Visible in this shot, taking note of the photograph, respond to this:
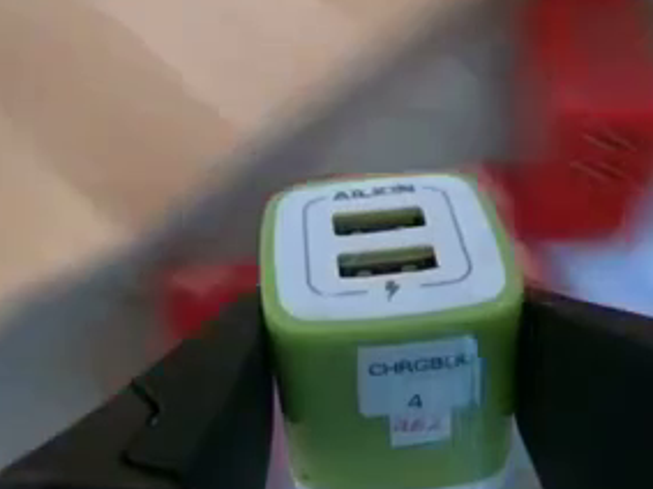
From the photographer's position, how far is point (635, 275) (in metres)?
0.20

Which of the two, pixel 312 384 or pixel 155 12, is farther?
pixel 155 12

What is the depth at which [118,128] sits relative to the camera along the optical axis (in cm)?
23.0

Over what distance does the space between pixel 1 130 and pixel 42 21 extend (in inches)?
1.43

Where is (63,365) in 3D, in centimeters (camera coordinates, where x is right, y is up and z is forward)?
(-6.4, -2.9, 18.3)

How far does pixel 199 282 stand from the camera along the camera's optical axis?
0.20 meters

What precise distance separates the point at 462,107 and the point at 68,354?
131 millimetres

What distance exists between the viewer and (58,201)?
23.0 centimetres

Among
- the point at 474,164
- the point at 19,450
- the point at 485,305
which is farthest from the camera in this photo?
the point at 474,164

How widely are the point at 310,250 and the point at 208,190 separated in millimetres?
137

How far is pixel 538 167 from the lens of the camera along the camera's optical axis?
18.1 cm

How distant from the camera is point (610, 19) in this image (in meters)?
0.17

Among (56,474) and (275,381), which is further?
(275,381)

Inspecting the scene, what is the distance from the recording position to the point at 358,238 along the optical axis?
99 millimetres

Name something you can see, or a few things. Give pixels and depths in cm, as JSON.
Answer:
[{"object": "green-and-white charger cube", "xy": [395, 321], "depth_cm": 8.8}]

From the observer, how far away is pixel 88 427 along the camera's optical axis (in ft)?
0.22

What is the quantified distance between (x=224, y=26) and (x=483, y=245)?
15.9 cm

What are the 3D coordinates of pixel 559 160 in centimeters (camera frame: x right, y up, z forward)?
(5.3, 1.9, 16.9)
